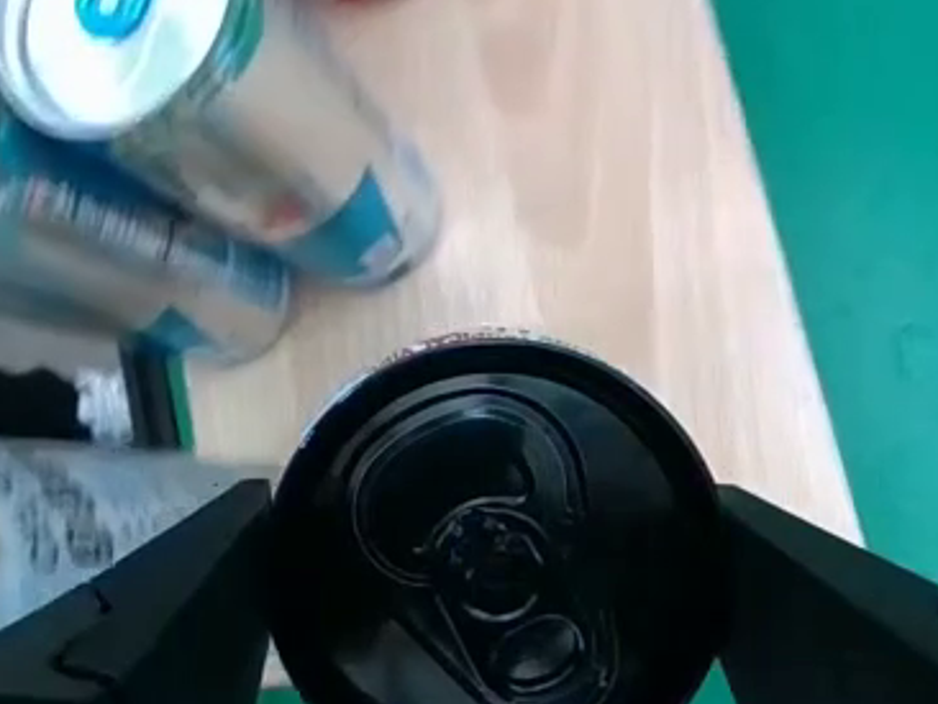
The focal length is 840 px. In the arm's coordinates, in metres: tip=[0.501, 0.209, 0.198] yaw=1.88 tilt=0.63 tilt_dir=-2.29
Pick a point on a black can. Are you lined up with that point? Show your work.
Black can: pixel (501, 538)
Where the gripper would land if it went straight down: (493, 518)
Offset right in the image ≈ 0.004 m
Offset up in the image ≈ -0.002 m
Image right, in the arm's axes = (cos(yaw), sin(yaw)) = (cos(1.88), sin(1.88)) = (-0.304, 0.953)
Image up, in the arm's axes = (-sin(yaw), cos(yaw)) = (-0.953, -0.304)
Move = offset right × image right + offset up × image up = 0.004 × (-0.304, 0.953) + (-0.002) × (-0.953, -0.304) = (0.001, 0.004) m
Goal = tip + move = (0.501, 0.209) + (0.001, 0.004) = (0.502, 0.213) m
Length of the move = √(0.001² + 0.004²) = 0.004 m
Lined up (within 0.02 m)? 0.004 < 0.02, so yes
